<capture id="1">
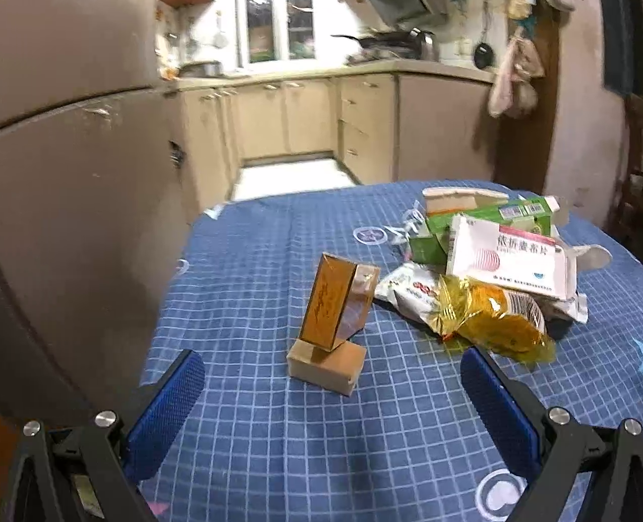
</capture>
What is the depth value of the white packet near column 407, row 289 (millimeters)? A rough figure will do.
271 millimeters.
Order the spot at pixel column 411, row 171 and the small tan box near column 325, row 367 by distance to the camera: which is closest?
The small tan box near column 325, row 367.
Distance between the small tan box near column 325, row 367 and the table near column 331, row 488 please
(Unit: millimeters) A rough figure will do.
83 millimeters.
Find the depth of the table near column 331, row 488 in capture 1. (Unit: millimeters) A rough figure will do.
150 millimeters.
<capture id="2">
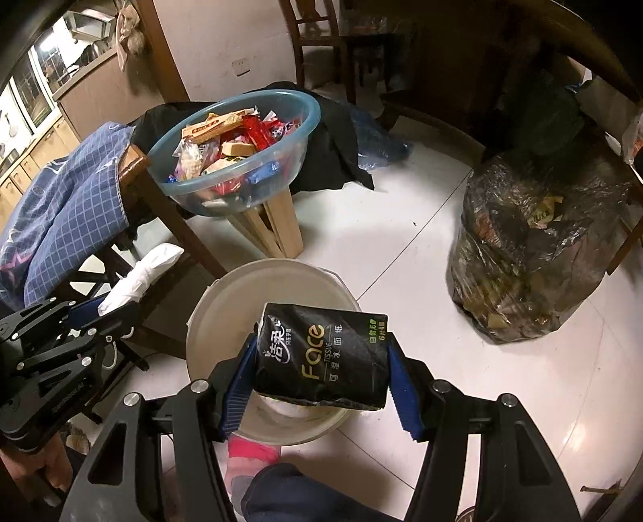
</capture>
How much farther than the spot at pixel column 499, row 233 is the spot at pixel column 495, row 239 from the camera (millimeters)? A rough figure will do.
117 millimeters.
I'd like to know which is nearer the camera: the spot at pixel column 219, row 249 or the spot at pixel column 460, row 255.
The spot at pixel column 460, row 255.
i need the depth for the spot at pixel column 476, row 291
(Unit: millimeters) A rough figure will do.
476 millimeters.
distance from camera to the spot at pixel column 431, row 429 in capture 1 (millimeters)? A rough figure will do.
179 millimeters.
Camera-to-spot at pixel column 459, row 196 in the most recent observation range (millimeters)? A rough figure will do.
712 millimeters.
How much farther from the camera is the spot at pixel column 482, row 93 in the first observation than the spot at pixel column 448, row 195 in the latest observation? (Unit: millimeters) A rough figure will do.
335 millimeters.
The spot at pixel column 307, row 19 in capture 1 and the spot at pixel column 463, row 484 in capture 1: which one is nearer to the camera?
The spot at pixel column 463, row 484 in capture 1.
